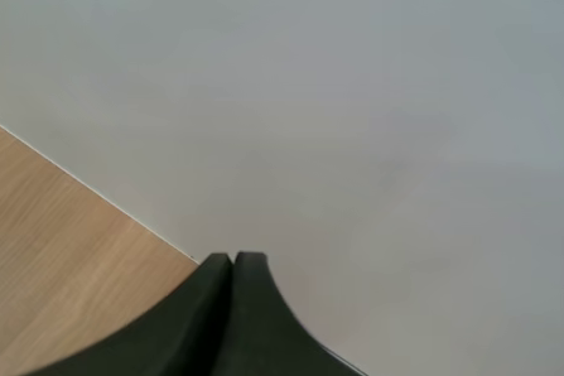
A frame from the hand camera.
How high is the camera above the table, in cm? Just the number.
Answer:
40.5
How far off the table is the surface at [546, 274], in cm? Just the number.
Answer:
23.2
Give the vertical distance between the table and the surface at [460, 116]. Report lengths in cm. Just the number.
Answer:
28.5
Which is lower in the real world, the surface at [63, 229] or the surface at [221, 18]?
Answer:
surface at [63, 229]
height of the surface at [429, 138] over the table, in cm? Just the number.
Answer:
26.7
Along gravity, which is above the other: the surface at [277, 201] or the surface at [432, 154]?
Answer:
surface at [432, 154]
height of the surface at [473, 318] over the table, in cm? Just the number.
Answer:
16.7
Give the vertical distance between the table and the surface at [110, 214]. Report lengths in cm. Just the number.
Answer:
0.0
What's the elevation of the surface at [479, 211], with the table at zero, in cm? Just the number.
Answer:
24.6
